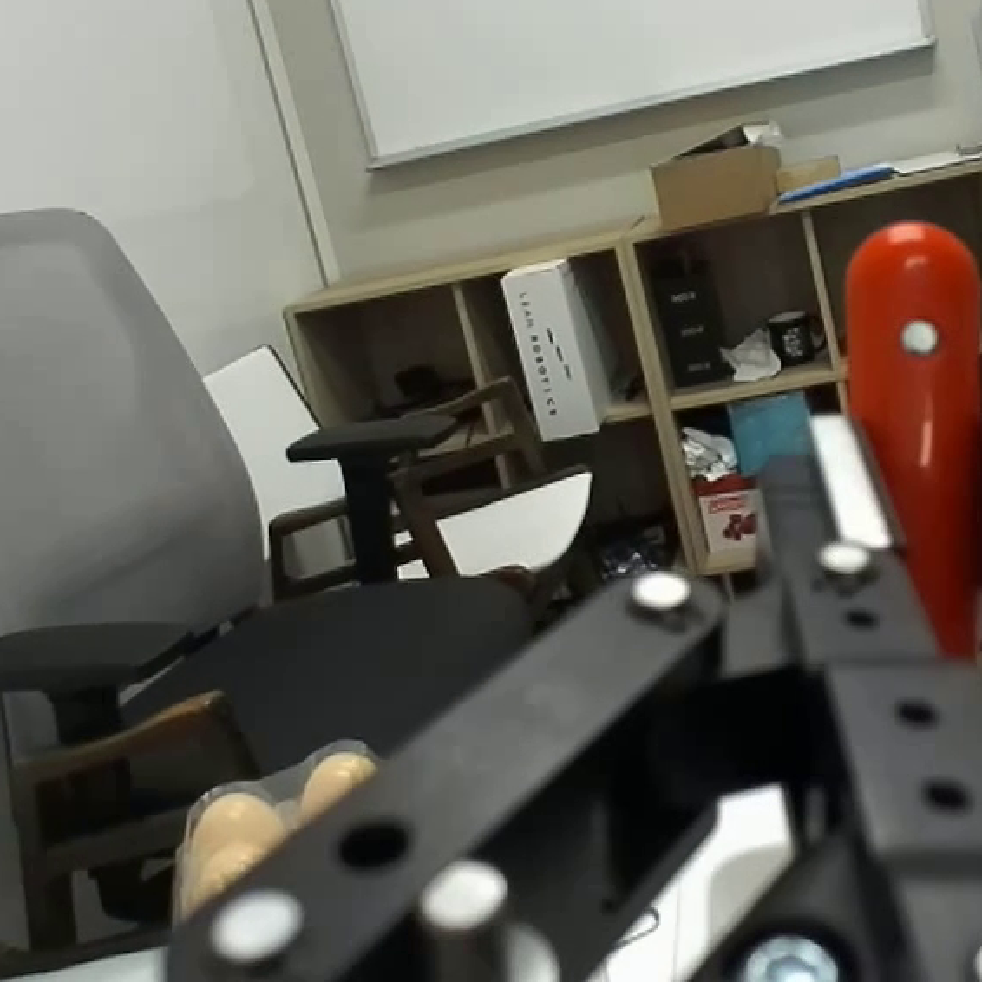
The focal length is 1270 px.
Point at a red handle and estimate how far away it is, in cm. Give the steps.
Pixel: (913, 273)
Edge pixels: (870, 440), (981, 440)
Size in pixels = 981 - 870 = 111 px
Real size ≈ 1.4 cm
Depth = focal length · real size / size in pixels = 1270 · 1.4 / 111 = 16.0 cm
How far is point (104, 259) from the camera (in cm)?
182.3
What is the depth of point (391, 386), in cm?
310.8
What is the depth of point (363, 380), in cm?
306.0
